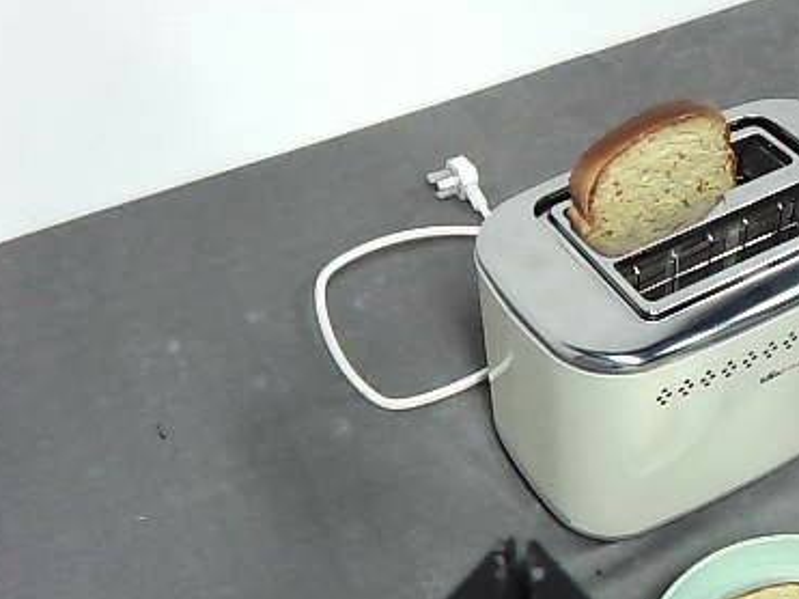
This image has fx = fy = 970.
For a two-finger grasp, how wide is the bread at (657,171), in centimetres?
6.4
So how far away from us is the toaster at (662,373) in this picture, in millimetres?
485
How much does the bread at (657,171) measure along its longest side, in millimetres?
99
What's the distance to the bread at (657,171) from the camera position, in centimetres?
53.7
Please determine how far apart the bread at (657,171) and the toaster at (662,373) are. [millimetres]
123
